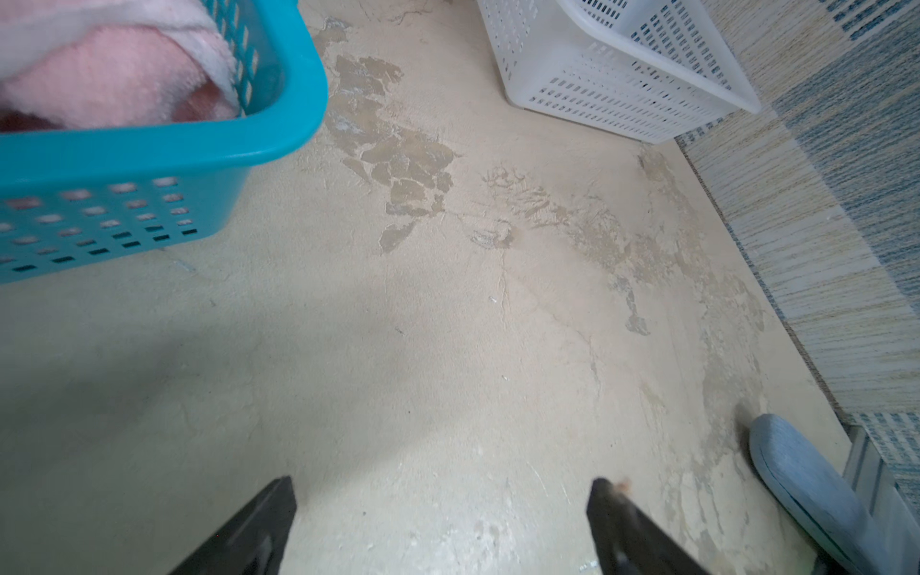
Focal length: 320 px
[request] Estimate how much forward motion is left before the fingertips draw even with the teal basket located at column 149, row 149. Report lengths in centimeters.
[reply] 2.2 cm
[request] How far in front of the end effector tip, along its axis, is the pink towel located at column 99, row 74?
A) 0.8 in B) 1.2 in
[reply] B)
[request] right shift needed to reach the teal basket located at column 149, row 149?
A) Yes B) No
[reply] B)
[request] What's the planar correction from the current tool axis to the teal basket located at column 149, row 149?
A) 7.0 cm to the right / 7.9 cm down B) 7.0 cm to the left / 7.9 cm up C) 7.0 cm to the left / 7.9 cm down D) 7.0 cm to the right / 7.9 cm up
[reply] B)
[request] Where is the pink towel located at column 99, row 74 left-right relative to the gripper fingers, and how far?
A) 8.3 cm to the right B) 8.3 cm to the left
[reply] B)
